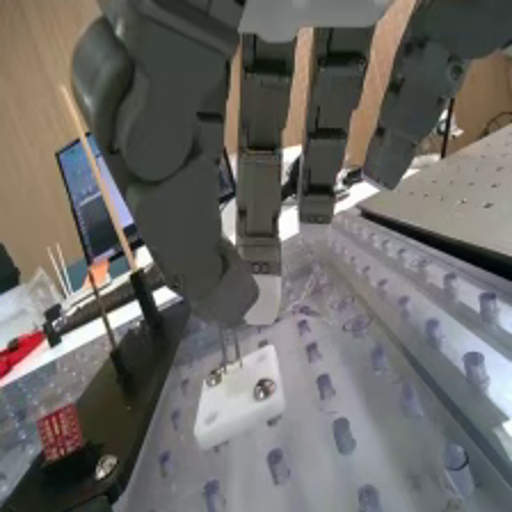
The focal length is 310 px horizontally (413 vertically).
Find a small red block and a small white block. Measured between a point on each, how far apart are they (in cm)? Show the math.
Small red block: pixel (60, 433), depth ≈ 15.1 cm
Small white block: pixel (243, 396), depth ≈ 13.8 cm
Difference across the image ≈ 9.2 cm
Depth difference = 15.1 - 13.8 = 1.3 cm
Distance = √(difference across the image² + depth difference²) = √(9.2² + 1.3²) = 9.3 cm
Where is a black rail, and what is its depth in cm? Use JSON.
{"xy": [126, 401], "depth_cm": 18.5}
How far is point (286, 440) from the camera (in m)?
0.118
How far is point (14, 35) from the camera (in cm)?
251.3
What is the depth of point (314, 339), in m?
0.167
